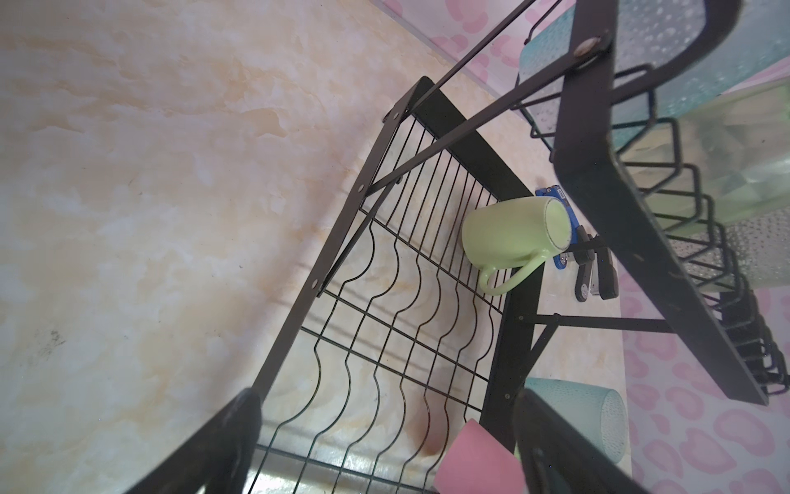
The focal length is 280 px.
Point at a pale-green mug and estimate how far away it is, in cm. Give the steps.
Pixel: (512, 233)
Edge pixels: (502, 201), (532, 271)
Apparent size = √((532 − 502)² + (271 − 201)²) = 76 px
Real size ≈ 8.4 cm
Distance = focal length × real size ÷ apparent size = 280 × 8.4 ÷ 76 = 30.9 cm
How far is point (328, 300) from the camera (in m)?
0.288
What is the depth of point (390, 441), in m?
0.299
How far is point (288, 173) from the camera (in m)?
0.285
